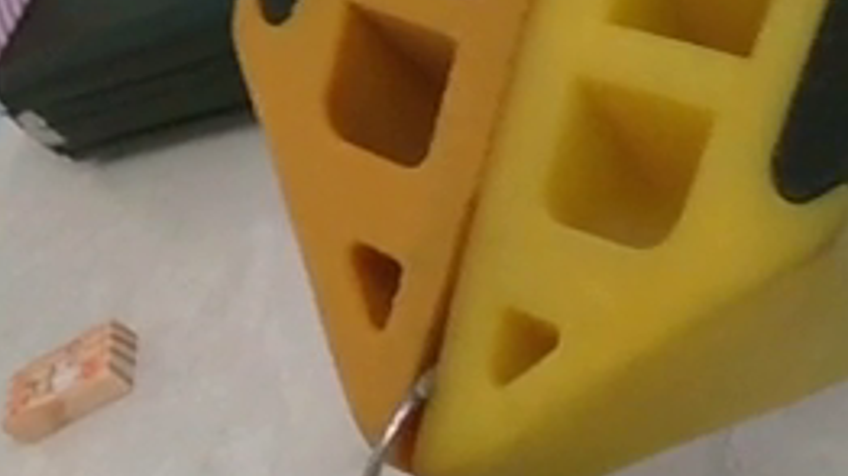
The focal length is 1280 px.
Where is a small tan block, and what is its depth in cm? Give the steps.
Position in the image: (92, 374)
Opposite edges: (5, 415), (137, 346)
Span in the image = √((137 - 5)² + (415 - 346)²) = 149 px
Real span ≈ 6.3 cm
Distance from the camera = focal length × real span / span in the image = 1280 × 6.3 / 149 = 54.1 cm
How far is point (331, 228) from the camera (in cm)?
9.6
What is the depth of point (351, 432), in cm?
41.9
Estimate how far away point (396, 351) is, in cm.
9.4
